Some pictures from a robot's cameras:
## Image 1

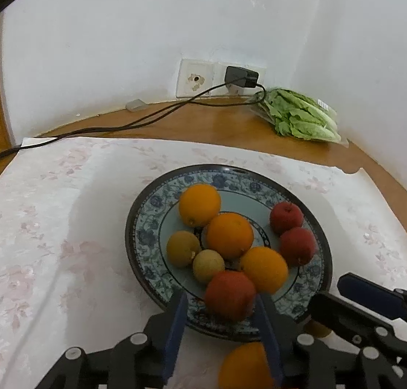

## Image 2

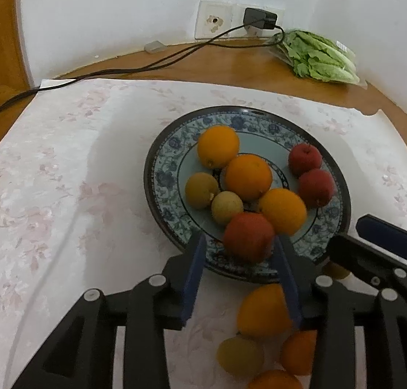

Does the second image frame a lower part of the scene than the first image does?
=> Yes.
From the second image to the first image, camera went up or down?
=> Up.
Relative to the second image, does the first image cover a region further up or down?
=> Up.
